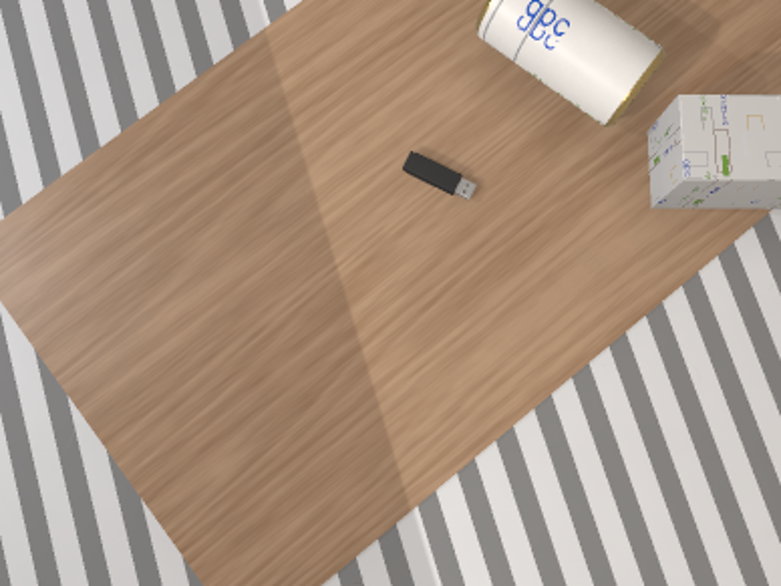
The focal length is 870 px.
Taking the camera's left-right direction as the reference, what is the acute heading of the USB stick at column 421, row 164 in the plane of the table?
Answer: 27 degrees
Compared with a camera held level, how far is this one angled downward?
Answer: 81 degrees
